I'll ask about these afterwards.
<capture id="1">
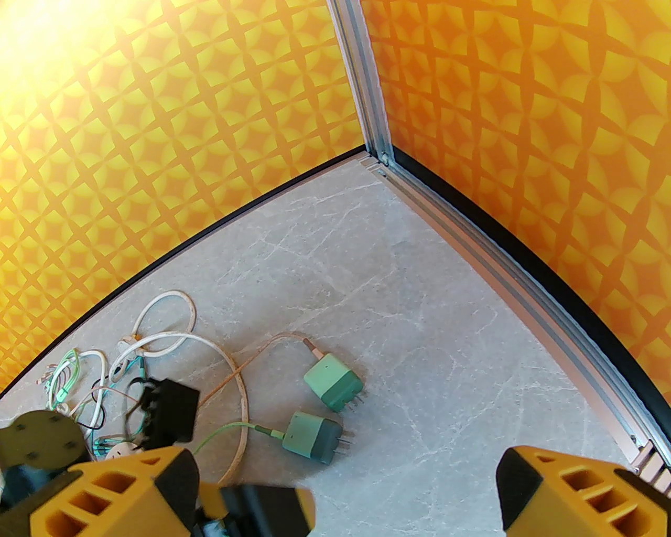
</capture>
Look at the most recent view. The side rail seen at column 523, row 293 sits three hundred seventy-four millimetres from the camera.
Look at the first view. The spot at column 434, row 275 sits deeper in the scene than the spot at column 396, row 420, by eighty-six millimetres.
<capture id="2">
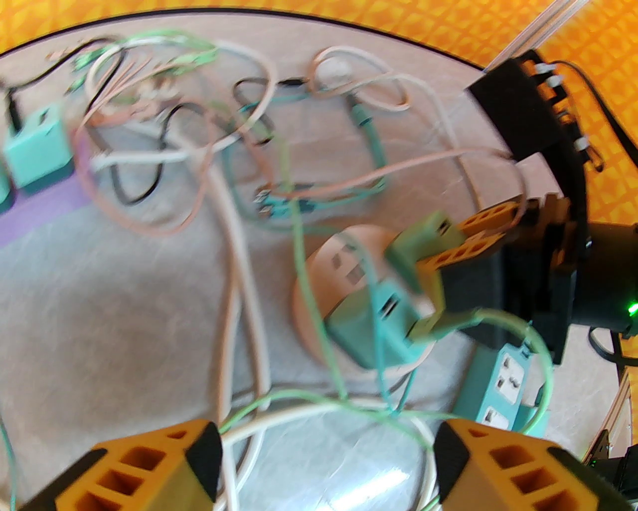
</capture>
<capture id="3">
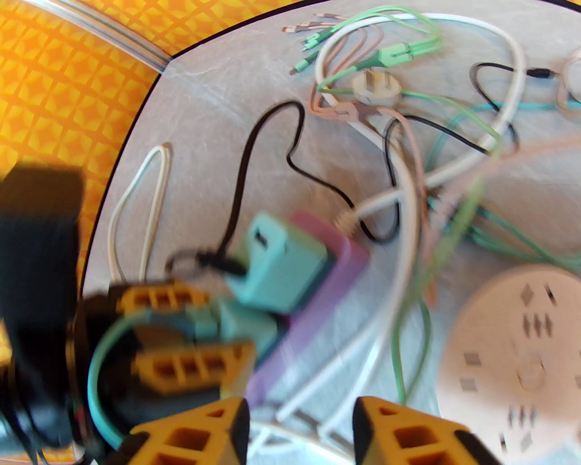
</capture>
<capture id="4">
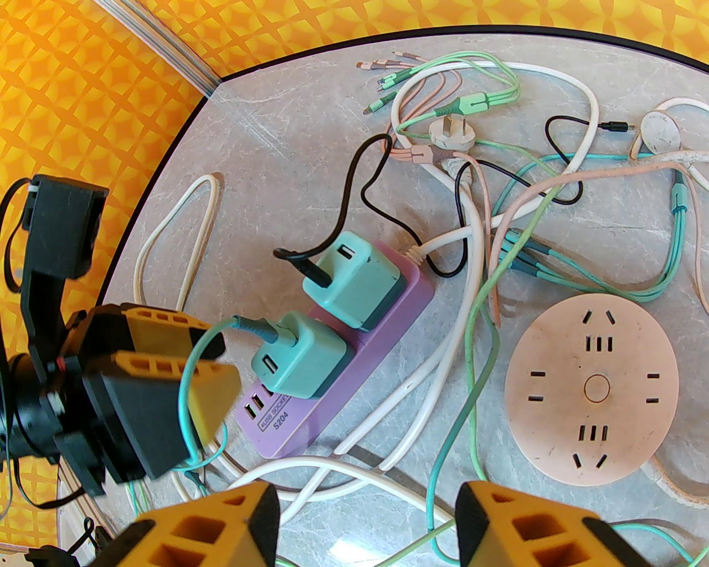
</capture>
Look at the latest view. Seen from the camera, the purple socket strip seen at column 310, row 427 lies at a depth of two hundred twenty-nine millimetres.
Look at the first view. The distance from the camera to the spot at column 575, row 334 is three hundred thirty-four millimetres.
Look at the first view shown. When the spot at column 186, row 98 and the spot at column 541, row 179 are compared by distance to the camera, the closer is the spot at column 541, row 179.
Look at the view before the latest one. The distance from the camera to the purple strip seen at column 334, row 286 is one hundred seventy-two millimetres.
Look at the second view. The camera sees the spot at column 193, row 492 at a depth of sixty-seven millimetres.
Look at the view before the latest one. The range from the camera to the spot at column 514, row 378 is one hundred two millimetres.
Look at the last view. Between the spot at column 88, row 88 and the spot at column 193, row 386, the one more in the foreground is the spot at column 193, row 386.
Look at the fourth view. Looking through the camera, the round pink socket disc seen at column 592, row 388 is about one hundred fifty-four millimetres away.
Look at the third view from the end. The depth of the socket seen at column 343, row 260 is two hundred twelve millimetres.
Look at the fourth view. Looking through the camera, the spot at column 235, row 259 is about three hundred forty-three millimetres away.
